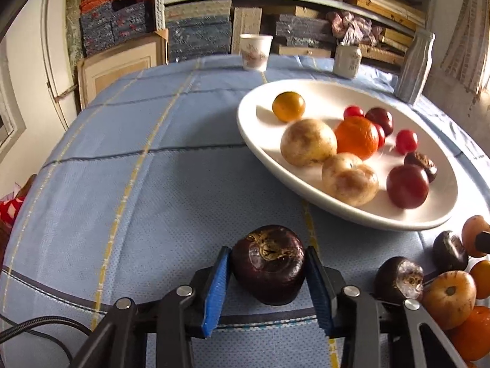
Which way would a fan aimed from the dark purple fruit located at x=267, y=260 at the red fruit located at x=378, y=115 push the air, left or right as seen by the camera? right
If the small red tomato located at x=406, y=138 were pulled directly toward the dark purple fruit located at x=267, y=260, would it move to the left or right in the image? left
